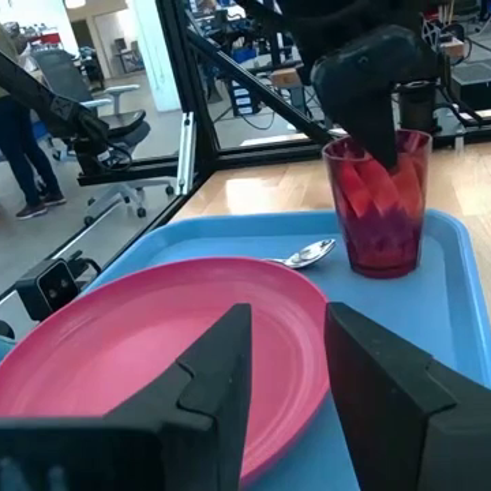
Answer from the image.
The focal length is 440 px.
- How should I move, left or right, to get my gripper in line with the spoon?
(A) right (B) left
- A
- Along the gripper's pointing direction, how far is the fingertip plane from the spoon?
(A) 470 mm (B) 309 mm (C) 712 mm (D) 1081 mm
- B
